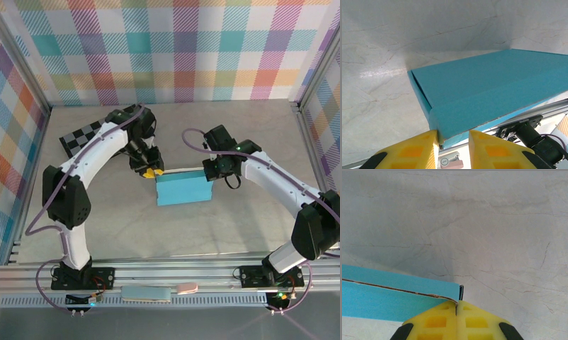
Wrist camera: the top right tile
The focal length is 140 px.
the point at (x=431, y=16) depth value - 18.5 centimetres
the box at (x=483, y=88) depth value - 13.0 centimetres
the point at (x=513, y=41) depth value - 26.5 centimetres
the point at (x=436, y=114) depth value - 10.1 centimetres
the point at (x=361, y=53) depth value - 17.7 centimetres
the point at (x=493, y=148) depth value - 7.0 centimetres
